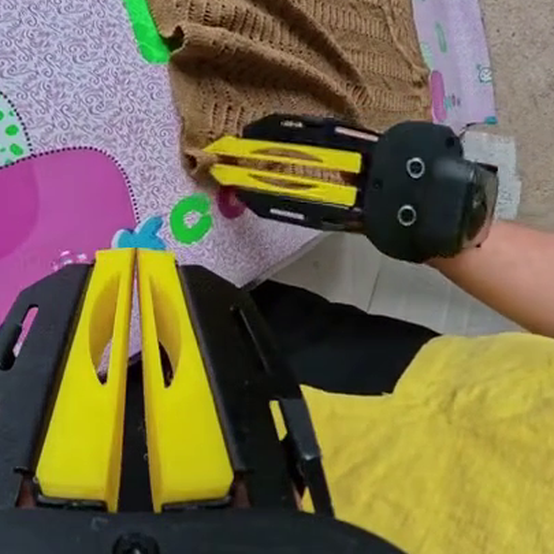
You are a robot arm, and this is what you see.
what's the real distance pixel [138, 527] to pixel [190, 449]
2.1 cm
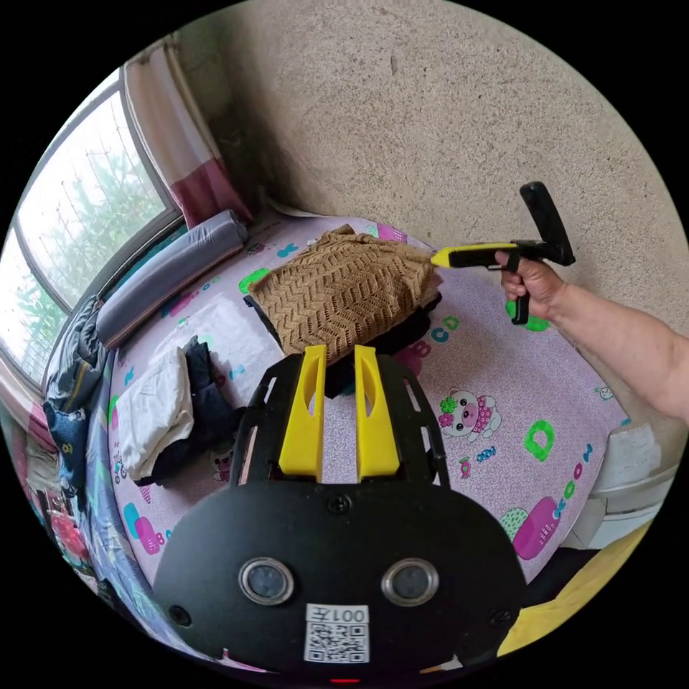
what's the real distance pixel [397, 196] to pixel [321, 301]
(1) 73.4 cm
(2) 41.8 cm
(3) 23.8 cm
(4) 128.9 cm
(2)
